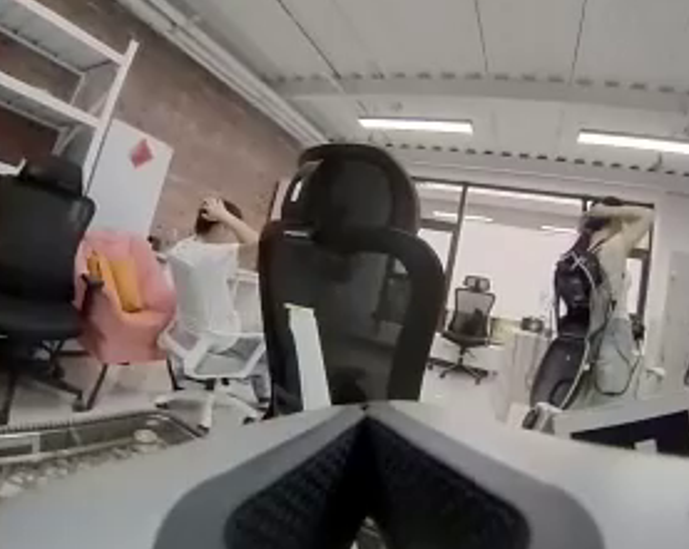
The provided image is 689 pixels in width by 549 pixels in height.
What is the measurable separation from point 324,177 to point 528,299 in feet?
15.367

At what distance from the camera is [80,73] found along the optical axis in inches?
79.38

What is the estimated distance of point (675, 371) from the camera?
327.7 centimetres

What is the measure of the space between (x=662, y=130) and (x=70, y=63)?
4.991 meters

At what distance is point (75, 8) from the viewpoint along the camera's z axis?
183.4cm

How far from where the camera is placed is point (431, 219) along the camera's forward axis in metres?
5.045

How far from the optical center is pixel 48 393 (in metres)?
1.483

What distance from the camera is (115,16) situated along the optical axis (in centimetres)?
210.1

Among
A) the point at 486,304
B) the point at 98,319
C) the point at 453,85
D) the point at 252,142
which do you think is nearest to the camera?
the point at 98,319

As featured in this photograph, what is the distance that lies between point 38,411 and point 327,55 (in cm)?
338.4

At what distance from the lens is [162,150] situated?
7.376ft

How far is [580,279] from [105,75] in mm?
3013

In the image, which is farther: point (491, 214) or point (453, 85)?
point (491, 214)

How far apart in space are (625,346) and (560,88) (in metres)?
2.225

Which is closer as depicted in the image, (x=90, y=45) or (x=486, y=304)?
(x=90, y=45)

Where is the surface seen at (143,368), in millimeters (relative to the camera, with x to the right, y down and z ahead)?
(-1288, 634, 2275)

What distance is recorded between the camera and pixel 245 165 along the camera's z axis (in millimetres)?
3761

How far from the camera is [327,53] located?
3080mm

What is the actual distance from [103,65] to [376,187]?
7.617 ft

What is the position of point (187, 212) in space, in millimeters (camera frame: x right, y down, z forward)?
(-1423, -541, 3237)

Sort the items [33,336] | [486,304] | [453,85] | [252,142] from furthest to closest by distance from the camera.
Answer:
1. [486,304]
2. [252,142]
3. [453,85]
4. [33,336]

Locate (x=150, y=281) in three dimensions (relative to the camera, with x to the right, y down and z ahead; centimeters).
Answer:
(-110.8, 6.3, 203.6)
